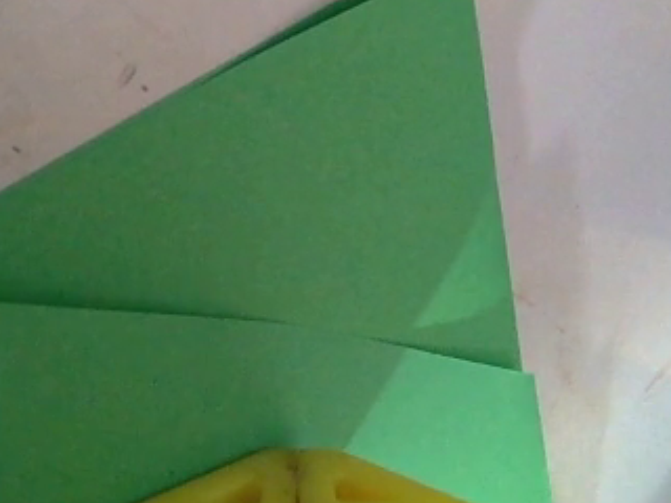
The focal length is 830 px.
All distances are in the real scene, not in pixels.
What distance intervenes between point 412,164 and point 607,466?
10.0 centimetres

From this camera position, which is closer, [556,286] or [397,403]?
[397,403]

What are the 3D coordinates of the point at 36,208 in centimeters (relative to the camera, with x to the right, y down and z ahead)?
(-2.4, -0.3, 6.3)

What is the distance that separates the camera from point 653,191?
0.493 feet

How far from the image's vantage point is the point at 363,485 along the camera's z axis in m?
0.084

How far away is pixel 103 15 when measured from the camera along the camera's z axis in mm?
64

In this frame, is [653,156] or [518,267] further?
[653,156]

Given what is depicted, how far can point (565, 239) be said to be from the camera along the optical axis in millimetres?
131

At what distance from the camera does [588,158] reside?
129 mm

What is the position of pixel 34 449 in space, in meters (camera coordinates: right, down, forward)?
(-0.025, 0.016, 0.068)

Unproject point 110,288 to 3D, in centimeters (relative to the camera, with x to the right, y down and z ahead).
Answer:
(-1.9, 0.3, 7.0)

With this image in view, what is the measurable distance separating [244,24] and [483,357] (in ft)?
0.205

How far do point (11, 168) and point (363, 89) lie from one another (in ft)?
0.127

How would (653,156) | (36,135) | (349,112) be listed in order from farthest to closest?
(653,156)
(349,112)
(36,135)

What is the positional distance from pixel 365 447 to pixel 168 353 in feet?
0.113

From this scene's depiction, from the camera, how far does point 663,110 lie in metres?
0.145

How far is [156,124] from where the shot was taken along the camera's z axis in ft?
0.229

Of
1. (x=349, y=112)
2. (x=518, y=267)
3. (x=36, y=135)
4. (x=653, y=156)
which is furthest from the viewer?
(x=653, y=156)

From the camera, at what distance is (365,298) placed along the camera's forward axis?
95mm

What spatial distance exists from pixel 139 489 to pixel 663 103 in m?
0.111

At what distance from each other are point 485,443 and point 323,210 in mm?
52

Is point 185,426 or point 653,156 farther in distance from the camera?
point 653,156

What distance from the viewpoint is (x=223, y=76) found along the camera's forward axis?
74 millimetres
